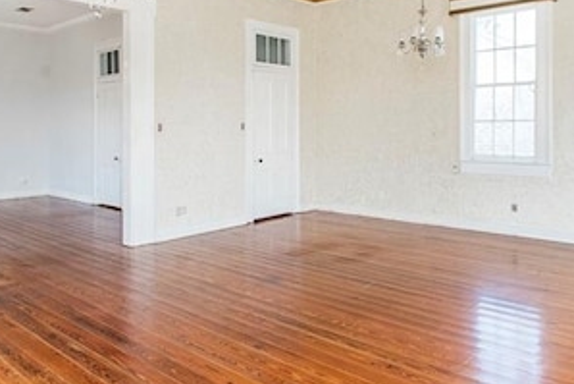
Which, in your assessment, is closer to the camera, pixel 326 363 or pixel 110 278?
pixel 326 363

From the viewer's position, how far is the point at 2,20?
9.24 m

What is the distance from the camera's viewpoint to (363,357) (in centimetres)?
311

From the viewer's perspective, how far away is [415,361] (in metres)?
3.03

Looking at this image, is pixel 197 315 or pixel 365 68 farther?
pixel 365 68

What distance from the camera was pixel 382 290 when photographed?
4296 millimetres

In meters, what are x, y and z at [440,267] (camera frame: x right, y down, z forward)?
(1.42, 0.66, 4.88)

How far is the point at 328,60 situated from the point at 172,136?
288 centimetres

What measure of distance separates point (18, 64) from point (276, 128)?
5.60 meters

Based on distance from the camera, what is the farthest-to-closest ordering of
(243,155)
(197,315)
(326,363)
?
(243,155) > (197,315) > (326,363)

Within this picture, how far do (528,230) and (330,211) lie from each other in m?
2.96

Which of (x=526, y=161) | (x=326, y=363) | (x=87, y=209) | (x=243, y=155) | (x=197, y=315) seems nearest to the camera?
(x=326, y=363)

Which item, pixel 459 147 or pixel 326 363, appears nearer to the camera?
pixel 326 363

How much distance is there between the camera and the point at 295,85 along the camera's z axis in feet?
25.5

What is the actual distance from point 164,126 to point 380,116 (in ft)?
9.76

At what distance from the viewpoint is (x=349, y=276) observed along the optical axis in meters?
4.69

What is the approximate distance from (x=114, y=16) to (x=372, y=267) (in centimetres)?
590

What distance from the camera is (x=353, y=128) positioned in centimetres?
762

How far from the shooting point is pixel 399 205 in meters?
7.19

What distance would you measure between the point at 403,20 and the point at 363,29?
681mm

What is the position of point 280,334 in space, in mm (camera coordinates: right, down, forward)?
(-29, 874, 3471)

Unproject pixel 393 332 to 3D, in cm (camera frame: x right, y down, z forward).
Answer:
(69, 87, 344)

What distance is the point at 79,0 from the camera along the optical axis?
5.17 m
